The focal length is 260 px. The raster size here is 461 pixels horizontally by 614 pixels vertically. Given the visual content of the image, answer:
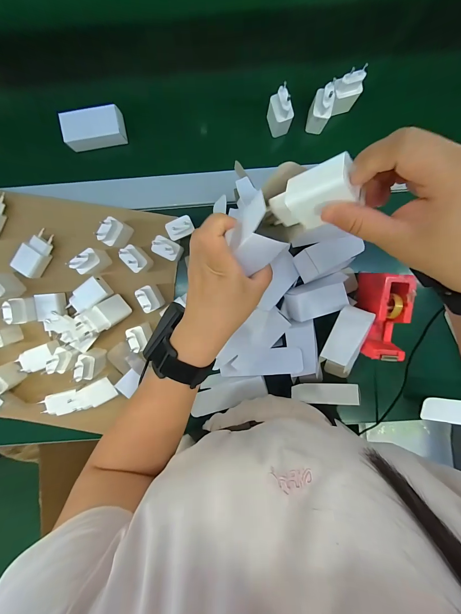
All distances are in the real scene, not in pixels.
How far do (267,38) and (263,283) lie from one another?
2.422 feet

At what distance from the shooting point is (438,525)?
15.2cm

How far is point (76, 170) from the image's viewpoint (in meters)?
0.54

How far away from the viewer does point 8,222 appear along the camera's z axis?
43.1cm

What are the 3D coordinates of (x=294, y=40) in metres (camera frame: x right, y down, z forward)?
(0.156, -0.646, 0.632)

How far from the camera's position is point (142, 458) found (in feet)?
0.84

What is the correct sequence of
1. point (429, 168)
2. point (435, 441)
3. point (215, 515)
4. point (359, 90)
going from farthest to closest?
point (435, 441) > point (359, 90) > point (215, 515) > point (429, 168)

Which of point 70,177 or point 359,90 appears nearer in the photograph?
point 359,90

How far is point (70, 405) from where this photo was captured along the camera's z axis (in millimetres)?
439

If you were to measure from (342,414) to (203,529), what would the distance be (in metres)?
0.39

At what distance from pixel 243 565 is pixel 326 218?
0.22m

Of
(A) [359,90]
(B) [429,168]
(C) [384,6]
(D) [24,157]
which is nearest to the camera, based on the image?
(B) [429,168]

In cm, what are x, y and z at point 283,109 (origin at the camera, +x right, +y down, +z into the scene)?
(7.7, -28.7, 38.0)

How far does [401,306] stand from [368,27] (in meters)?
0.64

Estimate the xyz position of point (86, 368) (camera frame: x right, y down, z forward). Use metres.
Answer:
(-0.228, 0.098, 0.413)

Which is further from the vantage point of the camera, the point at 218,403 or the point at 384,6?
the point at 384,6

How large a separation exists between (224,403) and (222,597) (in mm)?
319

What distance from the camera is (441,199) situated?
14.5 centimetres

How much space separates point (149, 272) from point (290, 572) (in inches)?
15.82

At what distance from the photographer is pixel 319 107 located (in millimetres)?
383

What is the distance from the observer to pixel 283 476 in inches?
8.27

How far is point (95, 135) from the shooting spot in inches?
15.89

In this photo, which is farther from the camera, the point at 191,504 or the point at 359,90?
the point at 359,90
